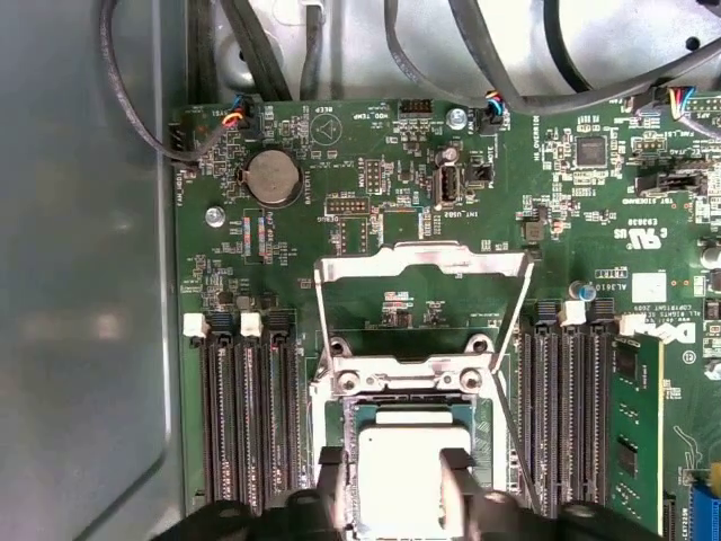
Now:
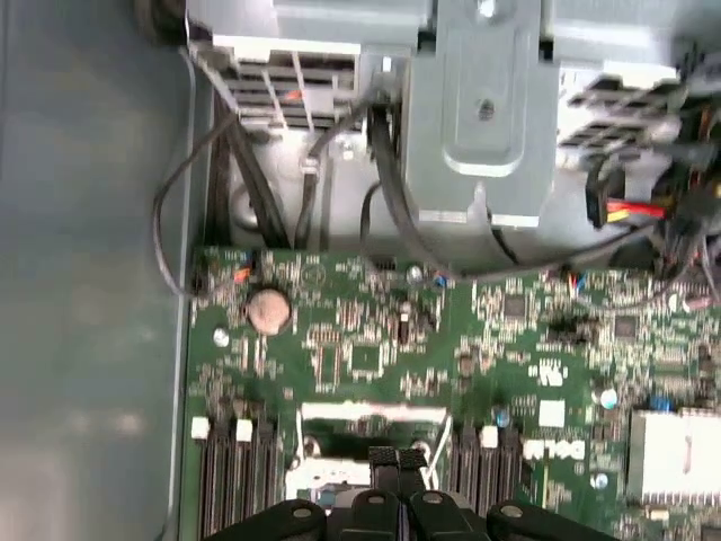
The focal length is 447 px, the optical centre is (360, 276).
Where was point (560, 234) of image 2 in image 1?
[642, 58]
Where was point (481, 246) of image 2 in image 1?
[537, 83]
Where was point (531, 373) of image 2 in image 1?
[618, 236]
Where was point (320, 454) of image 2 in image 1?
[352, 355]
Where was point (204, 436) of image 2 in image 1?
[201, 336]
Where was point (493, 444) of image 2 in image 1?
[580, 320]
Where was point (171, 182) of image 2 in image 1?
out of view
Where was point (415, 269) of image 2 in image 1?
[457, 112]
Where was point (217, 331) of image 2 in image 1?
[210, 211]
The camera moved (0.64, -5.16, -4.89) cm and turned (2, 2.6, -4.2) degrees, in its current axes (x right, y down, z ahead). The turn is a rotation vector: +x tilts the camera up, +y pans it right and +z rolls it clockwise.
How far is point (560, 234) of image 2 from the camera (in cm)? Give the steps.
In image 1: (642, 58)
Lens distortion: small
With the camera's turn undone = (642, 58) rotated by (-2, -2.6, 4.2) degrees = (624, 102)
Parallax in y = 102 - 234 = -132 px
Pixels from centre = 102 - 276 = -174 px
Depth = (focal length * move down - pixels from centre * move ahead) / parallax = (447 * (-5.16) - (-174) * (-4.89)) / (-132) = (-2306.52 - 850.86) / (-132) = -3157.38 / (-132) = 23.9 cm
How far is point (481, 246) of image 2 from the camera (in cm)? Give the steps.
In image 1: (537, 83)
Lens distortion: small
With the camera's turn undone = (537, 83) rotated by (-2, -2.6, 4.2) degrees = (524, 117)
Parallax in y = 117 - 246 = -129 px
Pixels from centre = 117 - 276 = -159 px
Depth = (focal length * move down - pixels from centre * move ahead) / parallax = (447 * (-5.16) - (-159) * (-4.89)) / (-129) = (-2306.52 - 777.51) / (-129) = -3084.03 / (-129) = 23.9 cm
